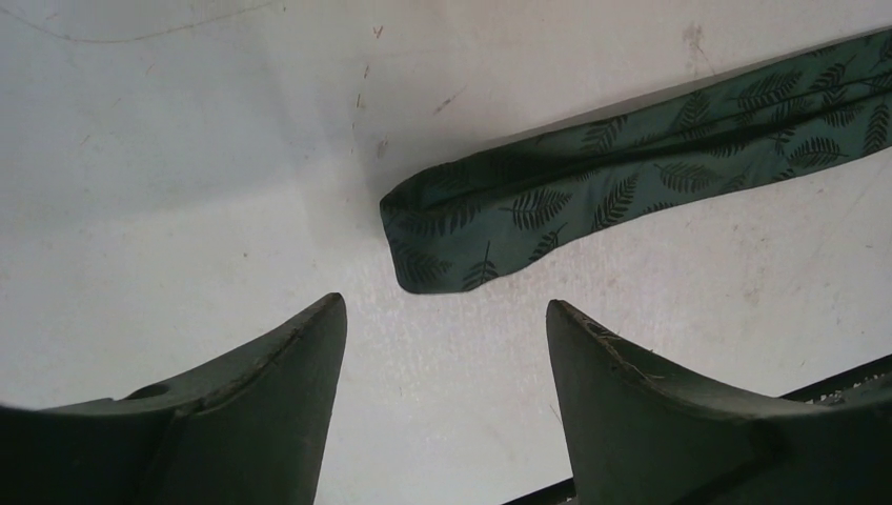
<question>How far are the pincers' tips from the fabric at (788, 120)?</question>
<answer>Approximately 0.219 m</answer>
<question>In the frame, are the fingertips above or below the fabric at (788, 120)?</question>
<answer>Below</answer>
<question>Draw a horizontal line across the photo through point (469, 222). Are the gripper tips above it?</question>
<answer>No</answer>
